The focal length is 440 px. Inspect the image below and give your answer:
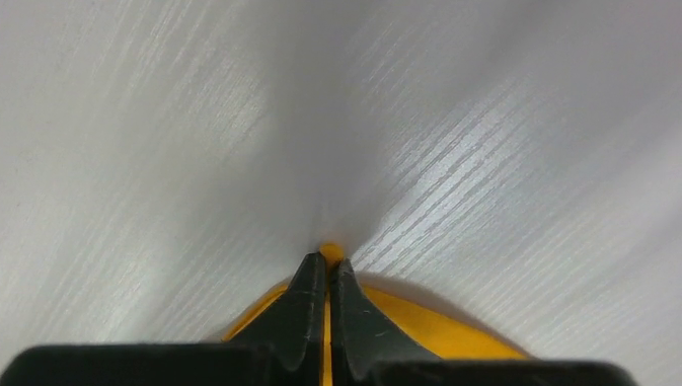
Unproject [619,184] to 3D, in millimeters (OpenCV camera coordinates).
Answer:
(84, -2, 134)

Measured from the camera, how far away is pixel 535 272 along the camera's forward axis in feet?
0.488

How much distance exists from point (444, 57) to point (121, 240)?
0.117m

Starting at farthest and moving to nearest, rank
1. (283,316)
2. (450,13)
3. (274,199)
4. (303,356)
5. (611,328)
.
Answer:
(611,328)
(274,199)
(450,13)
(283,316)
(303,356)

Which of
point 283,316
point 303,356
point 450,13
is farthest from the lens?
point 450,13

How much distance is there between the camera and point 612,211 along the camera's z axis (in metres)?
0.138

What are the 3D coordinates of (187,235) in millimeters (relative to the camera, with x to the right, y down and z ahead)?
(-51, 14, 143)

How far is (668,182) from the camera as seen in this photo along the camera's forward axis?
13.3 cm

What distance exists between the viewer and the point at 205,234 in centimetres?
14.3

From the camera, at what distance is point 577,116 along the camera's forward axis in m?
0.124

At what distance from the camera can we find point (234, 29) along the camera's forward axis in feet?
0.374

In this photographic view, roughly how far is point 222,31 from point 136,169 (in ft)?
0.166

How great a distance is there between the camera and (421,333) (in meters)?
0.154

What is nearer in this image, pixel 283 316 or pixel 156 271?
pixel 283 316

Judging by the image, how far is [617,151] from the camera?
129mm

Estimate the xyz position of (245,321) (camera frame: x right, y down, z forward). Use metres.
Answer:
(-0.036, 0.048, 0.161)

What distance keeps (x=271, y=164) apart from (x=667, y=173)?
11.7cm

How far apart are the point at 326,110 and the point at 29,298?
13.3 cm

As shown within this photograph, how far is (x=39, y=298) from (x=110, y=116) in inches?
3.30

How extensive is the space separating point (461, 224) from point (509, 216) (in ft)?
0.049

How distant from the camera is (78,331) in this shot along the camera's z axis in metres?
0.165

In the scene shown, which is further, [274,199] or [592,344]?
[592,344]
